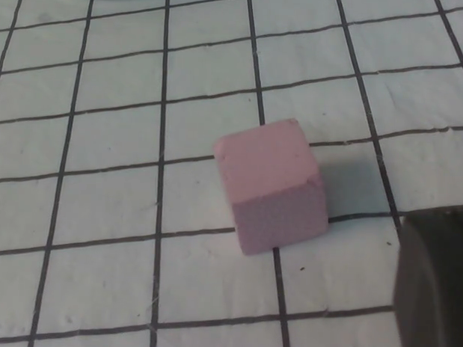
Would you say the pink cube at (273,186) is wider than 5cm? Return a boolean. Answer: False
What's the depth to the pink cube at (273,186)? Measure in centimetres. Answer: 24.6cm
